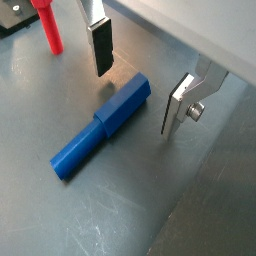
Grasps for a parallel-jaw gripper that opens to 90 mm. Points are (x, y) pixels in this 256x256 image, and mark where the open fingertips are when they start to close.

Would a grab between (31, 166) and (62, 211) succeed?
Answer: No

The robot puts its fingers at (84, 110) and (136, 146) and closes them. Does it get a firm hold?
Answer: Yes

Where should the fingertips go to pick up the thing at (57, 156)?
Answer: [[93, 110], [122, 147]]

